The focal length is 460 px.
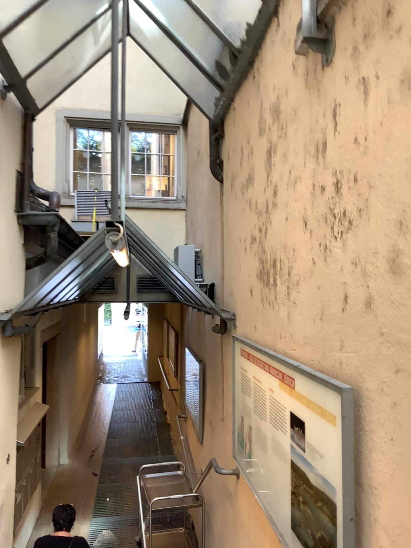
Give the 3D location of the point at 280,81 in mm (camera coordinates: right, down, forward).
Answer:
(386, -997, 2387)

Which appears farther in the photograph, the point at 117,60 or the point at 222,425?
the point at 222,425

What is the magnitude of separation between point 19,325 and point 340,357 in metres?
2.96

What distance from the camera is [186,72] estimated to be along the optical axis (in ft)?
11.6

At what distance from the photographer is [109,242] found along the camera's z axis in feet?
5.55

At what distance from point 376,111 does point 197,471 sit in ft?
13.7

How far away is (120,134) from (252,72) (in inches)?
68.4

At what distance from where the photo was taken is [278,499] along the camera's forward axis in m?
2.26

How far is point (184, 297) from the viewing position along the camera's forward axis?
382 centimetres

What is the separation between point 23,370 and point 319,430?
9.86 feet

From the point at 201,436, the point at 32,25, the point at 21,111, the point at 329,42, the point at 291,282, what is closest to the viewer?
the point at 329,42

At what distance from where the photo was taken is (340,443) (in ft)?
5.21

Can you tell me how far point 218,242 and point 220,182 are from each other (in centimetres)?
58

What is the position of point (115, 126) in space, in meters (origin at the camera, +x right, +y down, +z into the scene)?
(-0.32, -0.52, 1.62)

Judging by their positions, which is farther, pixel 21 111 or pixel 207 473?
pixel 207 473

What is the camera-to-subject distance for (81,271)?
179 inches

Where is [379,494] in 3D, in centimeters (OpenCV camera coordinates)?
(54, 70, 144)

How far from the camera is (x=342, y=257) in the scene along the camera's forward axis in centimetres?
169

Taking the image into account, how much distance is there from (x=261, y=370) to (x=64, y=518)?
226 centimetres

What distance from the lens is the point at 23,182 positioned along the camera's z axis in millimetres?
3785

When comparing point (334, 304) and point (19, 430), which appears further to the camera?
point (19, 430)

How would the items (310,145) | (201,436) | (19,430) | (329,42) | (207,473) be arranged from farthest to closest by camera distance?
(201,436) → (207,473) → (19,430) → (310,145) → (329,42)

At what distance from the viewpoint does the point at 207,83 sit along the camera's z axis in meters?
3.65
